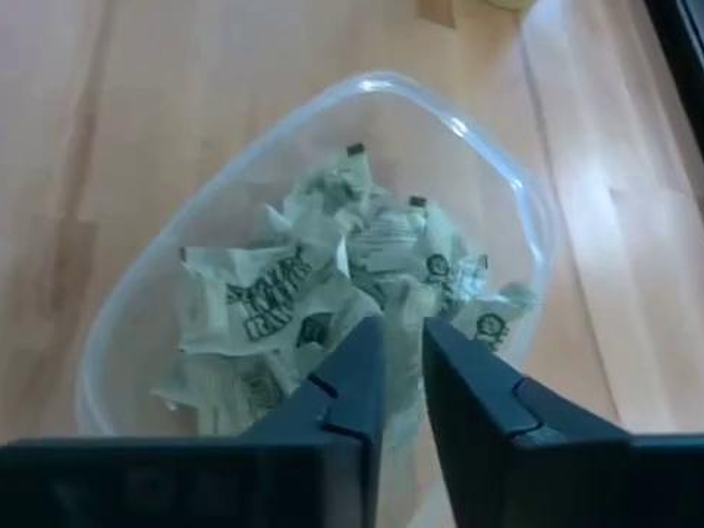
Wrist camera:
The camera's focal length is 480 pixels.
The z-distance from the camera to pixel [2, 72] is 16 cm.
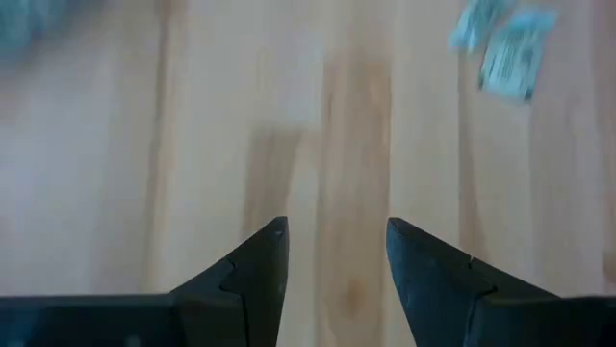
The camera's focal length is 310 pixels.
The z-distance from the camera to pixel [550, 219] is 19 cm.
